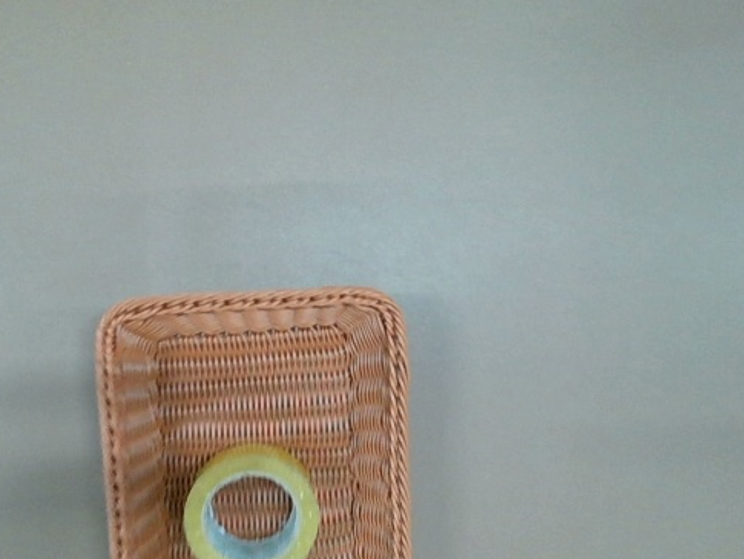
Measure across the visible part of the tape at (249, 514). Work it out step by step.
True size ≈ 11.3 cm
Endpoints: (183, 514), (319, 514)
Apparent size = 319 - 183 = 136 px
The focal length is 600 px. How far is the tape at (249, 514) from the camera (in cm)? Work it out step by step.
Distance from the camera = focal length · true size / apparent size = 600 · 11.3 / 136 = 49.9 cm
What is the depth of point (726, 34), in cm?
52.5
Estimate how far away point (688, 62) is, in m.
0.525
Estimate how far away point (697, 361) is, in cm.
55.0
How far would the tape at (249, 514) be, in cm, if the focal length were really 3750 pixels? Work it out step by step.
Distance from the camera = focal length · true size / apparent size = 3750 · 11.3 / 136 = 311.6 cm
